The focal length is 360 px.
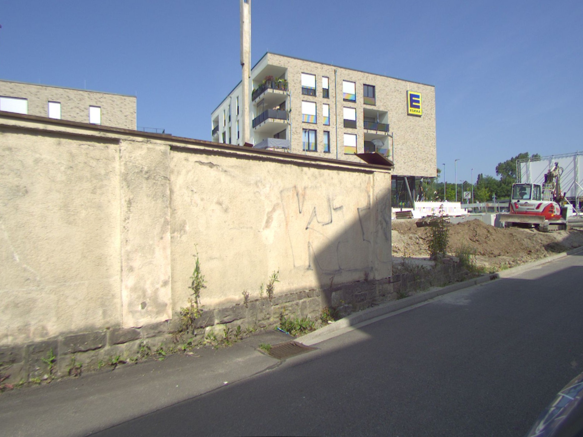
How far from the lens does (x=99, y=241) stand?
3.77 meters

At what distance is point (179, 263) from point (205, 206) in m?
0.76

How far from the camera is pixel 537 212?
19454 mm

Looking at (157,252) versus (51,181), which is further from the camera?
(157,252)

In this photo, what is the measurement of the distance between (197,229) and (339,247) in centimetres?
270

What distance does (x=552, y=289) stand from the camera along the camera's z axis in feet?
26.7

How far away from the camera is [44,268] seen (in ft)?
11.2

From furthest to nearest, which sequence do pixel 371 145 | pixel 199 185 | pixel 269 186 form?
pixel 371 145
pixel 269 186
pixel 199 185

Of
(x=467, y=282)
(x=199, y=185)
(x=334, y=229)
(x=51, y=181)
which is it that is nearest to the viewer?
(x=51, y=181)

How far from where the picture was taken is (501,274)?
33.9 ft

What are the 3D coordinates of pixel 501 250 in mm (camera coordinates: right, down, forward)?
(8040, 1190, 14175)

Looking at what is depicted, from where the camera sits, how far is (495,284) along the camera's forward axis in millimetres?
8929

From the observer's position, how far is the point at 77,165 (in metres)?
3.63

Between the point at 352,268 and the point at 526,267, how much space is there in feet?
27.1

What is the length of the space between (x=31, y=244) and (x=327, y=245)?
4098 mm

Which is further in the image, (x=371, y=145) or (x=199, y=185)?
(x=371, y=145)

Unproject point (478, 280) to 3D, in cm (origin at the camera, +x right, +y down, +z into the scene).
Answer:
(468, 149, 924)

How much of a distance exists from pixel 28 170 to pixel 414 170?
4851 cm

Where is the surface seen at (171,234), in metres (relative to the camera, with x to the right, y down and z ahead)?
(-1.42, 0.19, 4.24)

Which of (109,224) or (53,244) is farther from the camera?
(109,224)

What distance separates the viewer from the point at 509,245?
49.3 ft

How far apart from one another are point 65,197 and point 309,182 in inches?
135

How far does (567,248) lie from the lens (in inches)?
659
